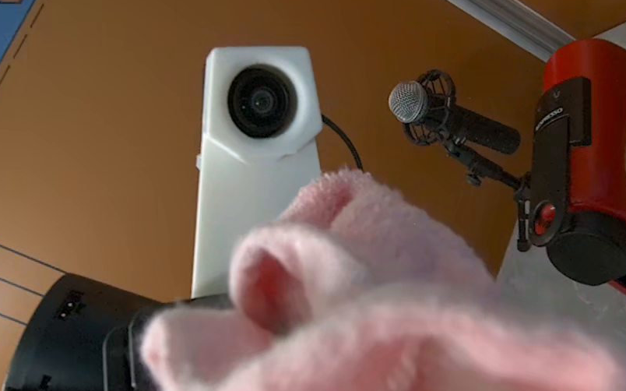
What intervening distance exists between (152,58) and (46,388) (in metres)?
0.617

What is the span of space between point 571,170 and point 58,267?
0.641m

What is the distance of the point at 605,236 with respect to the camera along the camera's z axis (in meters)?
0.374

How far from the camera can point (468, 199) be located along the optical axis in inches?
33.10

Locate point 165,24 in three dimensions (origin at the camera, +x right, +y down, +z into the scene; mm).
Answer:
(-208, -230, 770)

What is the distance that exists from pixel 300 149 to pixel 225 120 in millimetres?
27

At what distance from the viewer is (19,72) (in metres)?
0.728

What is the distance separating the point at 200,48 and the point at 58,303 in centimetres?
60.3

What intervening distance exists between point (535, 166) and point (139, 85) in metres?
0.554

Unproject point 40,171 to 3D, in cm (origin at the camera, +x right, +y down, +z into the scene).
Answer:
(-35.7, -3.1, 73.0)

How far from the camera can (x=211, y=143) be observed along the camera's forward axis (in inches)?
6.88

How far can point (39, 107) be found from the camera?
0.732 m

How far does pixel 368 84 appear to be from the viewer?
0.826 meters

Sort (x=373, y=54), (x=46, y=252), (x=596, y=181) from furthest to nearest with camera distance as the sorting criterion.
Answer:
(x=373, y=54) → (x=46, y=252) → (x=596, y=181)

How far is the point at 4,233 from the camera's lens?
2.359 feet

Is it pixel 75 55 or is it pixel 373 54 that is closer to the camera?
pixel 75 55

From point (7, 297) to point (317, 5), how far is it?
0.573m

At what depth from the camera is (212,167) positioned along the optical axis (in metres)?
0.179

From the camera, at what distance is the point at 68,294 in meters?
0.229

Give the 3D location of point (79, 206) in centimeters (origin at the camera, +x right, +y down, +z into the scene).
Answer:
(-31.0, 1.2, 73.8)

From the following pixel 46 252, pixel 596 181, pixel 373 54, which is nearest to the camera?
pixel 596 181

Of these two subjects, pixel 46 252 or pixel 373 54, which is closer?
pixel 46 252
